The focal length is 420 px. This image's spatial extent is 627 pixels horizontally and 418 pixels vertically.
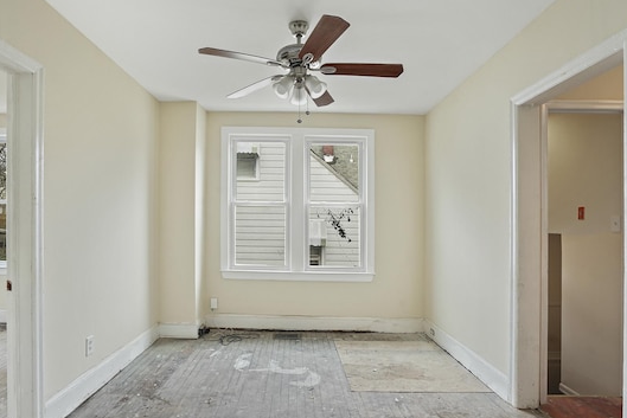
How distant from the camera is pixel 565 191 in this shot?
3.78 metres

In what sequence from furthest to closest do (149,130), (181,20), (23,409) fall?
1. (149,130)
2. (181,20)
3. (23,409)

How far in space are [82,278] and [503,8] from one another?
3241 mm

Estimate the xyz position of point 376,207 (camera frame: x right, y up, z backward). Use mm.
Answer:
(737, 10, -5038)

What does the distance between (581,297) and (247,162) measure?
373 centimetres

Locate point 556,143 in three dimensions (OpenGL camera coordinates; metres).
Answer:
(2.16, 0.58, -3.88)

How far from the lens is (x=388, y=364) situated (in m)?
3.84

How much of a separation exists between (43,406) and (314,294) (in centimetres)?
306

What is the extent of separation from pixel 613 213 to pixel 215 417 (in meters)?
3.53

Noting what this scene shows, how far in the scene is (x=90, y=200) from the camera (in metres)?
3.00

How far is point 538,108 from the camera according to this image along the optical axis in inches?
117

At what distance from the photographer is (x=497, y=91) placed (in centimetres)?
328

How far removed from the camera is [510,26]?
2.87m

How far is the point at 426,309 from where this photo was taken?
497cm

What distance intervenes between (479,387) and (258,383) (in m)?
1.73

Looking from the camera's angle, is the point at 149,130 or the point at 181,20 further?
the point at 149,130

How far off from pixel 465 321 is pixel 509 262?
1.01m

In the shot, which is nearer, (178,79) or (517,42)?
(517,42)

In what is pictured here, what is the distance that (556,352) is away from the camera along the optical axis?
180 inches

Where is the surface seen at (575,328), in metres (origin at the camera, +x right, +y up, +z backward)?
(2.50, -1.15, -4.11)

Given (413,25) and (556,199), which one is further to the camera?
(556,199)

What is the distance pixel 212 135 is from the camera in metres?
4.98

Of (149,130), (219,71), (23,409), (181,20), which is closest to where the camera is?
(23,409)
